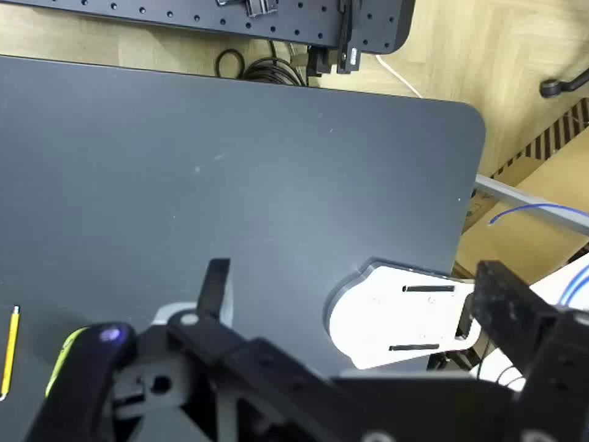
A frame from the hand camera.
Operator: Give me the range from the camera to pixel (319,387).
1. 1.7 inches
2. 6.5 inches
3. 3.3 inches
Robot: 3
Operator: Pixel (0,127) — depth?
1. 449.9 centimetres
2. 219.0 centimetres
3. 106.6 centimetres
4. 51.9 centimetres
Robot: 4
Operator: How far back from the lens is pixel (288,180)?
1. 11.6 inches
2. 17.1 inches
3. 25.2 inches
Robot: 3
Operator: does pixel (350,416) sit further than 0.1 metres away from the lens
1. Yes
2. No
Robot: 2
